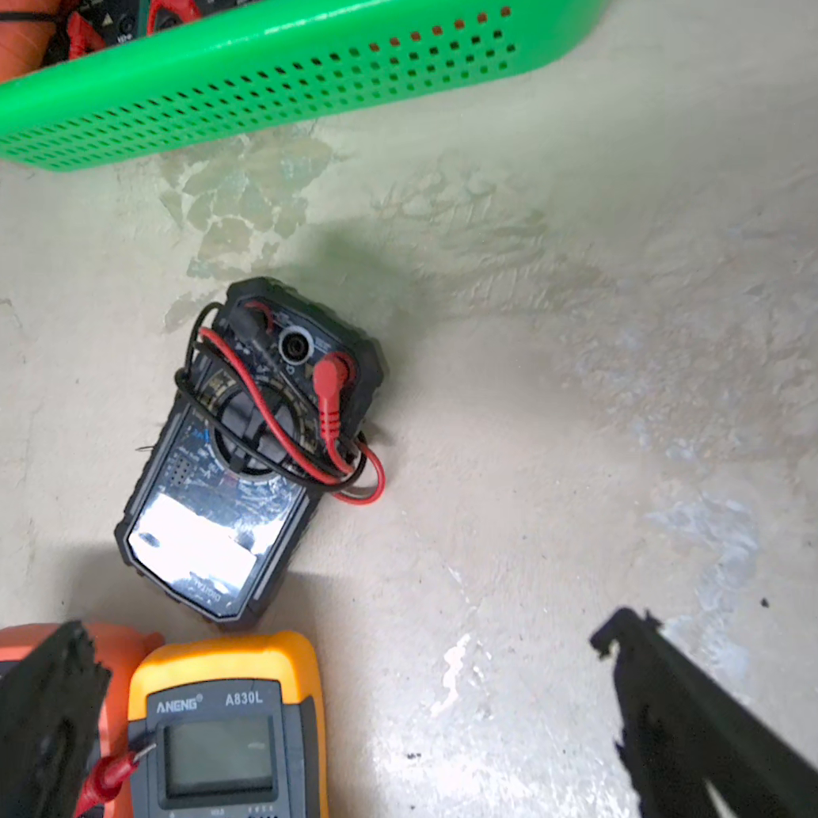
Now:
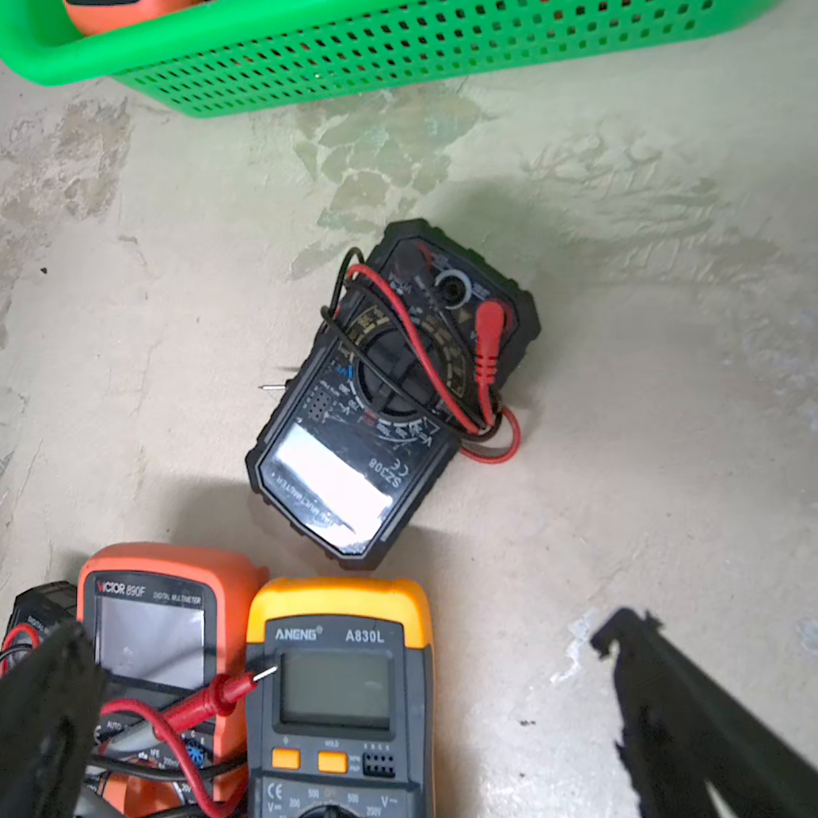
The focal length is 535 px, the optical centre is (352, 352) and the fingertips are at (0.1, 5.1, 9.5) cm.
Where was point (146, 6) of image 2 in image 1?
out of view
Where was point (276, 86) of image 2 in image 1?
[127, 141]
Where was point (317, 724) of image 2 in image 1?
[202, 794]
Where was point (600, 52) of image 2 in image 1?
[433, 91]
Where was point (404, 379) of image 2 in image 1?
[258, 438]
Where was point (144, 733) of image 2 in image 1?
out of view
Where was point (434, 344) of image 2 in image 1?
[284, 400]
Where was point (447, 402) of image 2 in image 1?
[298, 459]
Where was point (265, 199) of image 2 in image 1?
[135, 251]
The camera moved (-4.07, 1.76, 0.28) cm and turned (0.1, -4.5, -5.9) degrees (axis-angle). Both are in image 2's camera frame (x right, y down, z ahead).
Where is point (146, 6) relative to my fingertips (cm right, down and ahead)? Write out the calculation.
Match in image 1: out of view, so can't triangulate
Depth by eye ≈ 24.4 cm
Right of the camera ≈ -9.4 cm
Down from the camera ≈ -14.7 cm
From the fingertips = (right, down, depth) - fingertips = (-9.4, -14.7, 24.4) - (0.1, 5.1, 9.5) = (-9.5, -19.8, 14.9) cm
Would closing now pinch that exact spot? no
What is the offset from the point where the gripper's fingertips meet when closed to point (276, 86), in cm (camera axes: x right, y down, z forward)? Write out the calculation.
Match in image 1: (127, 141)
Lens distortion: small
Without the rotation = (127, 141) rotated by (-0.1, 4.5, 5.9) degrees = (197, 129)
Parallax in x = 197 - 276 = -79 px
Pixels from centre = 197 - 352 = -155 px
Depth = (focal length · move right - pixels from centre · move ahead) / parallax = (535 · (-4.07) - (-155) · 0.28) / (-79) = (-2177.45 - (-43.4)) / (-79) = -2134.05 / (-79) = 27.0 cm
Right of the camera ≈ -3.8 cm
Down from the camera ≈ -12.6 cm
From the fingertips = (right, down, depth) - fingertips = (-3.8, -12.6, 27.0) - (0.1, 5.1, 9.5) = (-3.9, -17.7, 17.5) cm
Would closing now pinch that exact spot? no
